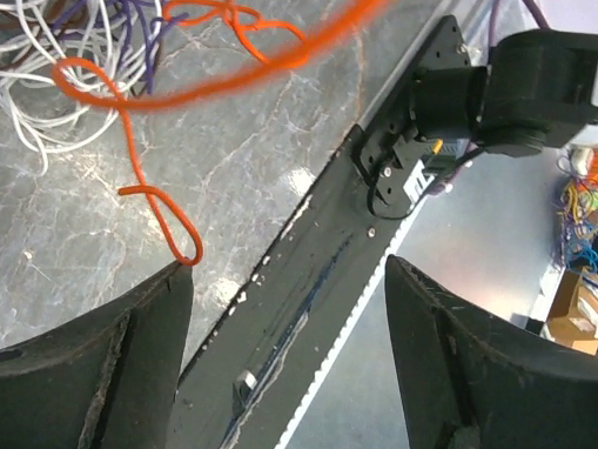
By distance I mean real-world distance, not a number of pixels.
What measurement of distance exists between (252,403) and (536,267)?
56.1 centimetres

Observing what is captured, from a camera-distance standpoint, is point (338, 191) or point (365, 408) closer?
point (338, 191)

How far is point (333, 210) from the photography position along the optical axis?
0.38m

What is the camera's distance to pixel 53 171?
22.8 cm

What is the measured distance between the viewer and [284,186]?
339 mm

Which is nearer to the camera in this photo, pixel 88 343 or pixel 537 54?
pixel 88 343

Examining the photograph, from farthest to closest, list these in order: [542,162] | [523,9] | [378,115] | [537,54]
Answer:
1. [542,162]
2. [523,9]
3. [378,115]
4. [537,54]

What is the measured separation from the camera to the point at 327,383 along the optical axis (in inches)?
15.78

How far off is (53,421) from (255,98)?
0.886ft

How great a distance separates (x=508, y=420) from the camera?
2.62 inches

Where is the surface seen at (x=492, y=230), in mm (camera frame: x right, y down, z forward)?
(249, 8, 594)

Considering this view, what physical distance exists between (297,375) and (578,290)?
2193mm

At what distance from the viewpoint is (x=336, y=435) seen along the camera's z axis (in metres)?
0.42

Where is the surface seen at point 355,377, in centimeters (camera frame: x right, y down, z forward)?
(5.2, 14.1, 42.8)

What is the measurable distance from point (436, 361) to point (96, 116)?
0.21 metres

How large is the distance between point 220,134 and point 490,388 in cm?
25.0

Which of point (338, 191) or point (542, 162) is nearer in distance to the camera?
point (338, 191)

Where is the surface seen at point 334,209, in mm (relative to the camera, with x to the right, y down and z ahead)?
(29, -12, 377)

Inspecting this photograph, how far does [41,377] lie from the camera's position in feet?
0.20

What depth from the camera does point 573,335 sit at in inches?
86.79

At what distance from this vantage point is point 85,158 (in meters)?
0.24

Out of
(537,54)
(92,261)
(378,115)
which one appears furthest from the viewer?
(378,115)
